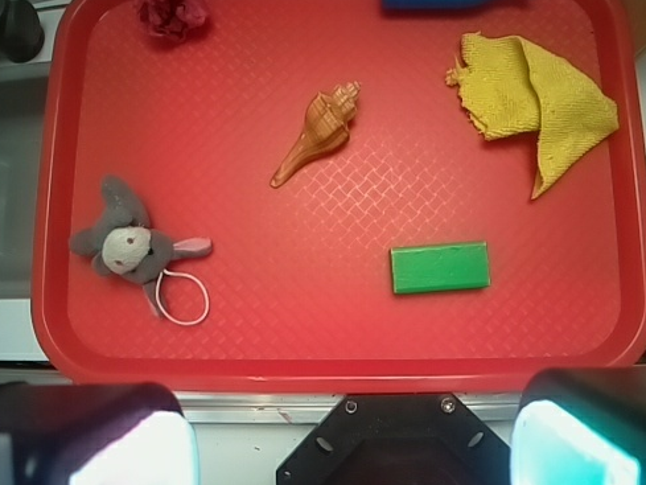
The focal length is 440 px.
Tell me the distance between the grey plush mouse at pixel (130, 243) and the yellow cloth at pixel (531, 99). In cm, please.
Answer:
The distance from the grey plush mouse at pixel (130, 243) to the yellow cloth at pixel (531, 99) is 27.0 cm.
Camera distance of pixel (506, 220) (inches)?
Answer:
The camera is separated from pixel (506, 220) by 11.2 in.
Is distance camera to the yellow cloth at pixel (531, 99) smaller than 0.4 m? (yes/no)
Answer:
yes
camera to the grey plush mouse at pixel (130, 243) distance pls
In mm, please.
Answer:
The distance between the lens and the grey plush mouse at pixel (130, 243) is 270 mm.
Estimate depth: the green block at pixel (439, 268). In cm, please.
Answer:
Measured from the camera, the green block at pixel (439, 268) is 27.4 cm away.
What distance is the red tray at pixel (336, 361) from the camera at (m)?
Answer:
The range from the camera to the red tray at pixel (336, 361) is 0.280 m.
